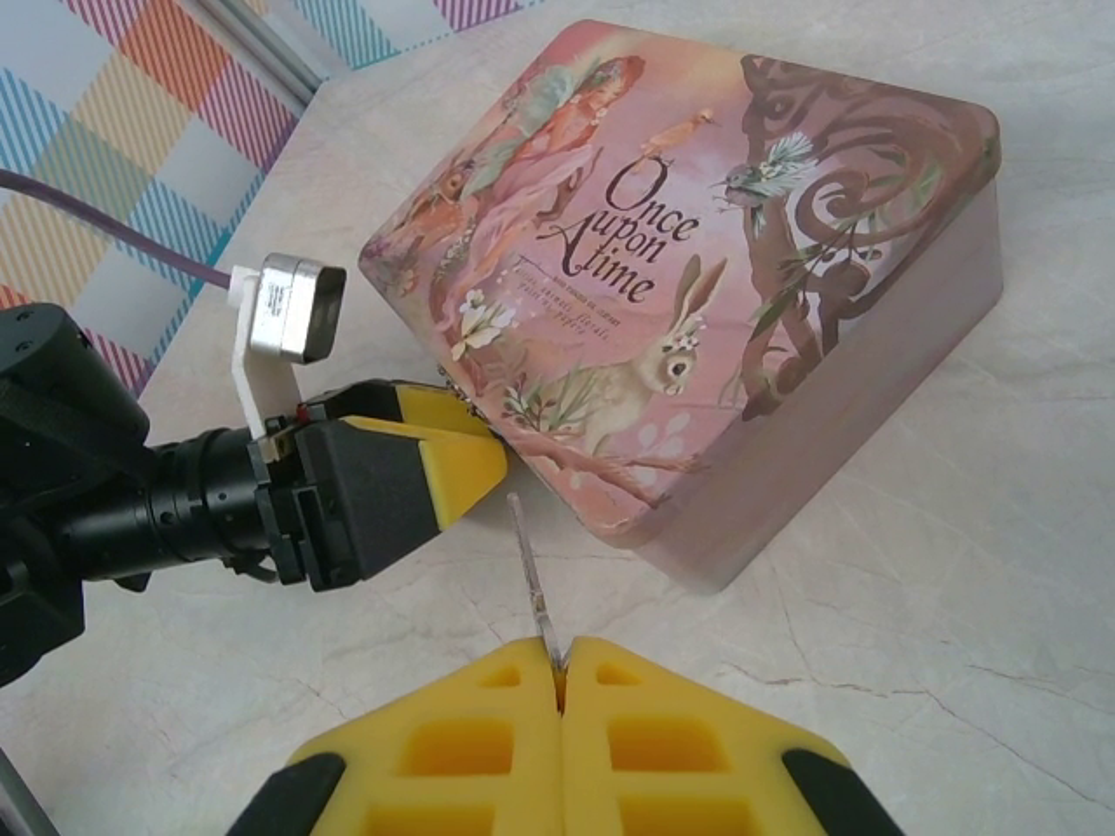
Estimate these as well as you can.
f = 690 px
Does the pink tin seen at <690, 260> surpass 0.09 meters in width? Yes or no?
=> yes
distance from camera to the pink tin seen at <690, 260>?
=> The depth is 24.2 centimeters.
